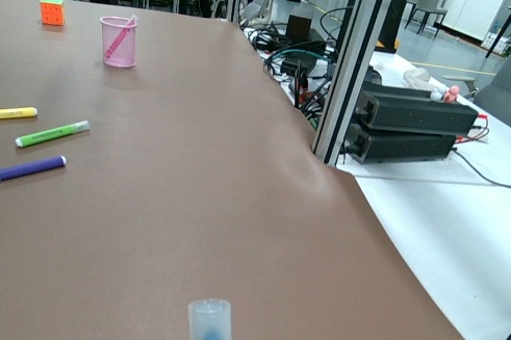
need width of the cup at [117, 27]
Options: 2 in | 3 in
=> 3 in
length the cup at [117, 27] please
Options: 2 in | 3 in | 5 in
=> 5 in
